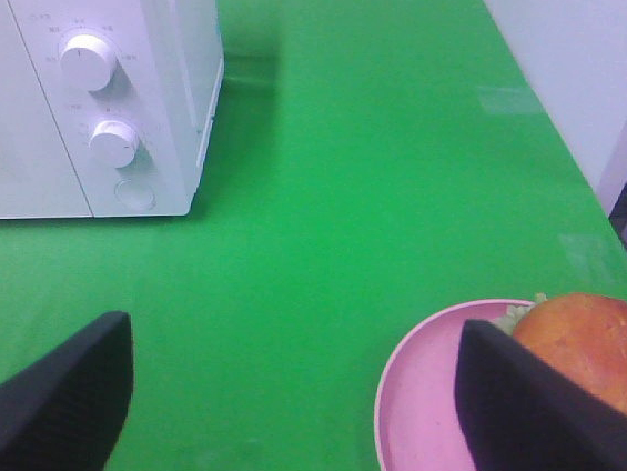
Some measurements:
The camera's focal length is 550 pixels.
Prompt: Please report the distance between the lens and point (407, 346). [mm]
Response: 418 mm.

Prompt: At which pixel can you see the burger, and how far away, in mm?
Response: (599, 347), 321 mm

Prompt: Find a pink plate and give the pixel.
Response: (422, 409)

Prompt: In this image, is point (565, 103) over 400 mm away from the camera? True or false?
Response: True.

